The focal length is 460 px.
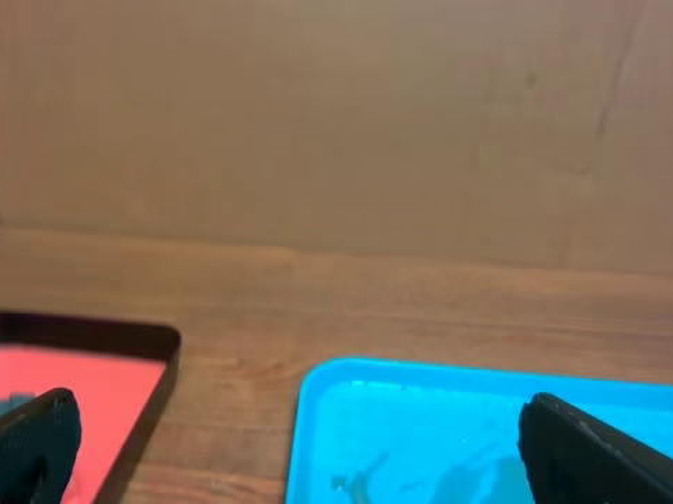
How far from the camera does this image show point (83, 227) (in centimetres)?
63.1

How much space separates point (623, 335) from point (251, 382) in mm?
395

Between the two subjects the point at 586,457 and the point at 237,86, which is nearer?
the point at 586,457

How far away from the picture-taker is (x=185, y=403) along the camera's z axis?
34.9cm

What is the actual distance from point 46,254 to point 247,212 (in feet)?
0.866

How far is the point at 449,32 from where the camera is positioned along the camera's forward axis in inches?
21.37

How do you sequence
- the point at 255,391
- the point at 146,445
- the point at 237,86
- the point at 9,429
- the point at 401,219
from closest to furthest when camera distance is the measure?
the point at 9,429 < the point at 146,445 < the point at 255,391 < the point at 237,86 < the point at 401,219

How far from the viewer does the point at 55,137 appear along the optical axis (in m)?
0.584

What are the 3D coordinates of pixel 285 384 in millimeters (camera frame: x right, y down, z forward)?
(-44, 112, 381)

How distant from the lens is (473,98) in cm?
57.1

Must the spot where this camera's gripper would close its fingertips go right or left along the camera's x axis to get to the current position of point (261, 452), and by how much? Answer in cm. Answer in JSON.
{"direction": "left", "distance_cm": 4.4}

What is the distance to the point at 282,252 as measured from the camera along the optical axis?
0.617 metres

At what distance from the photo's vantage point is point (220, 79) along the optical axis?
0.559 meters

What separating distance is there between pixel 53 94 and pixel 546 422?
669mm

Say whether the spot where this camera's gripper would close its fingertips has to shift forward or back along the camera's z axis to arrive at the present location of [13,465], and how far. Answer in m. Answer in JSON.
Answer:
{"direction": "back", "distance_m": 0.025}

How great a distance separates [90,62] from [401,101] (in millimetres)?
394

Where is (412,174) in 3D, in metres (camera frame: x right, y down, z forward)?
(0.098, -0.101, 0.605)

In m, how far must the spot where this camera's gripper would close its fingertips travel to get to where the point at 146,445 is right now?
0.267

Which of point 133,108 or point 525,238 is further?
point 525,238

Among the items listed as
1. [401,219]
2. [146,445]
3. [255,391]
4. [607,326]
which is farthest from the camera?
[401,219]

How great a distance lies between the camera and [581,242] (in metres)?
0.642

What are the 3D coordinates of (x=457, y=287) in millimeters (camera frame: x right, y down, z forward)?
(146, 44, 566)

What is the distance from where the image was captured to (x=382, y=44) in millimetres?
546

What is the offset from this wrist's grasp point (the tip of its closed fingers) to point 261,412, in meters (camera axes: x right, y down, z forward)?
(-0.050, 0.091, 0.255)

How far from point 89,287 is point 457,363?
1.309 feet

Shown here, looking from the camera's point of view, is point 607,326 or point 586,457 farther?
point 607,326

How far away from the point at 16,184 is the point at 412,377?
596 mm
